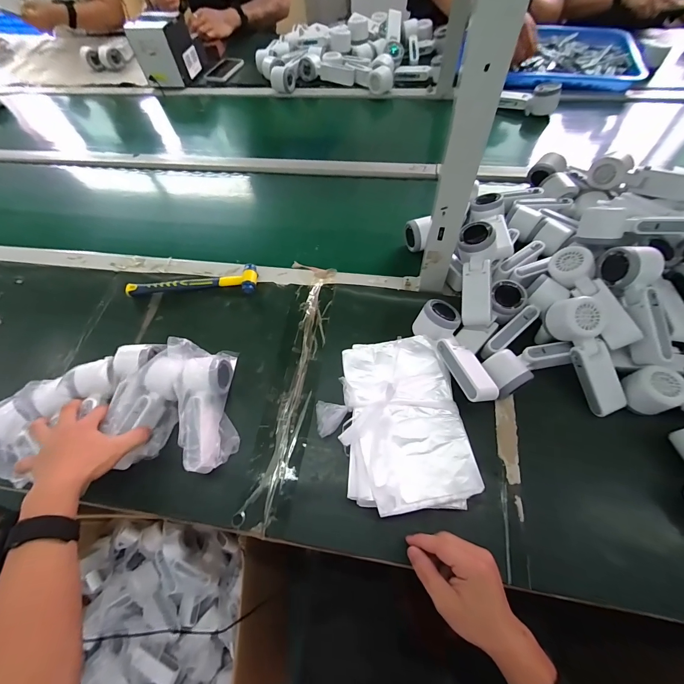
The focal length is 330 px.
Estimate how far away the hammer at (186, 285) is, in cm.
62.6
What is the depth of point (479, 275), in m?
0.495
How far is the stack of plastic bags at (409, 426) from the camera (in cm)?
45.8
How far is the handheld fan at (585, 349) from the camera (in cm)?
46.7
